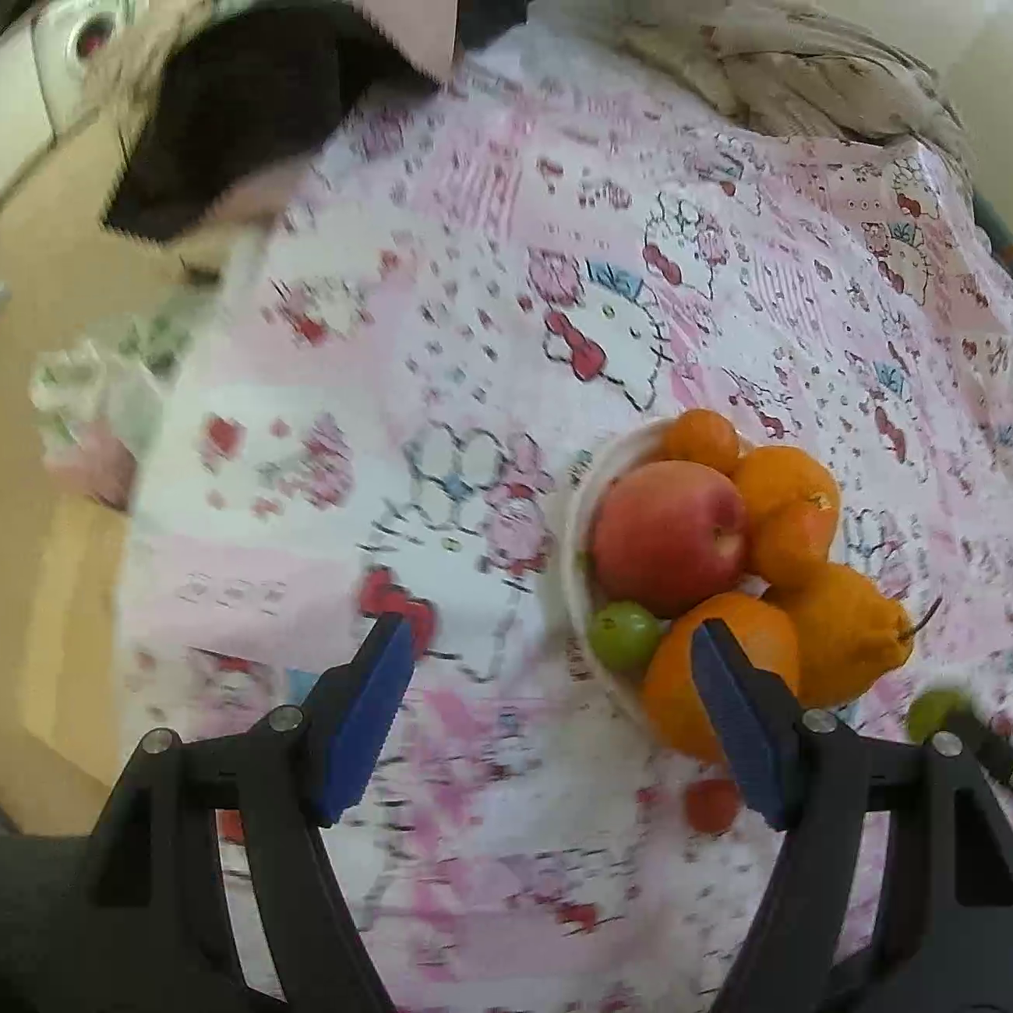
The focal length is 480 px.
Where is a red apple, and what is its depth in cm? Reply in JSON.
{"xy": [668, 534], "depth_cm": 21.3}
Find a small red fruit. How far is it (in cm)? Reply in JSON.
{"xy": [712, 802], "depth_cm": 21.3}
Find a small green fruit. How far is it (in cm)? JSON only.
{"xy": [622, 635], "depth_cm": 21.2}
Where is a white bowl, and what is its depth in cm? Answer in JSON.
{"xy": [576, 518], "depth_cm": 24.5}
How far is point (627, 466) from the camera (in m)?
0.275
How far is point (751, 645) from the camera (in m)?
0.178
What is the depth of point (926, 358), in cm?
48.7
